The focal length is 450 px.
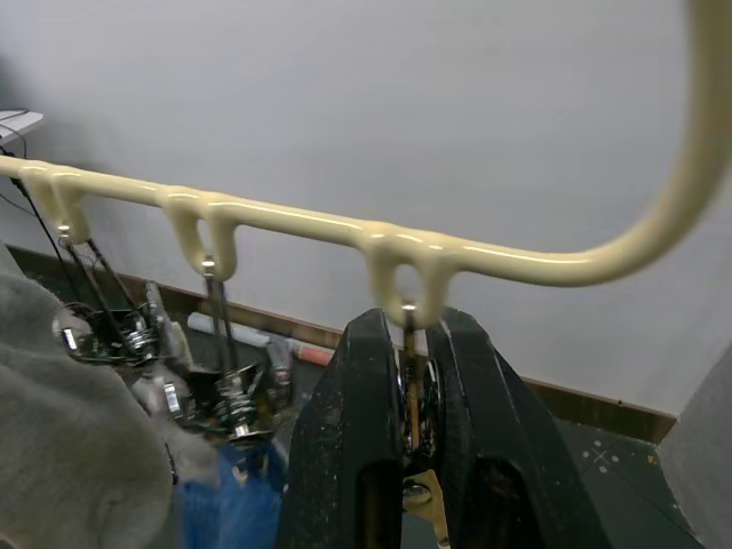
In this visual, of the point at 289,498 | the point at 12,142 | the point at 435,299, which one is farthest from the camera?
the point at 12,142

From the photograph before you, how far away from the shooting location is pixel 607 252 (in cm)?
7.4

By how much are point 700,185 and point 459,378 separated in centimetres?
4.9

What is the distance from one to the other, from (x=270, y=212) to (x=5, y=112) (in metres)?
1.207

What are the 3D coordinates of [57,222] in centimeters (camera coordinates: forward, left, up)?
(11.6, 8.2, 1.3)

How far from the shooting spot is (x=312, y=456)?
6.2 cm

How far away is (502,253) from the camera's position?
0.074m

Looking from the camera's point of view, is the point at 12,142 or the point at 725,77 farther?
the point at 12,142

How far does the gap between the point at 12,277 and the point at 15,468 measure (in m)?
0.067

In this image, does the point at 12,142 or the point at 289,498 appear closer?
the point at 289,498

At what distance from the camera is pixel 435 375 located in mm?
79

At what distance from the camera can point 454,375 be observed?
0.073m

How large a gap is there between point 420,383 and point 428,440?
1.0 cm

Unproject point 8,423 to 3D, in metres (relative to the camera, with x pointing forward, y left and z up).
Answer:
(0.116, 0.095, -0.040)

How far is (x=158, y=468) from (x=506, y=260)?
14.0 centimetres

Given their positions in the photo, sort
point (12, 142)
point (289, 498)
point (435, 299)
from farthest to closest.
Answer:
point (12, 142) → point (435, 299) → point (289, 498)

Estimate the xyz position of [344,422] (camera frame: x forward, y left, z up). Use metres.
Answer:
(0.064, 0.003, -0.022)

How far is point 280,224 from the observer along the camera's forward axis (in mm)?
91

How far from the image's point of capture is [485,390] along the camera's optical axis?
0.226 ft

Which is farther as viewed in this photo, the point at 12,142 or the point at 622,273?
the point at 12,142

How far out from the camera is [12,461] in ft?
0.376

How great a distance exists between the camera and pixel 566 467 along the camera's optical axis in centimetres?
6.1
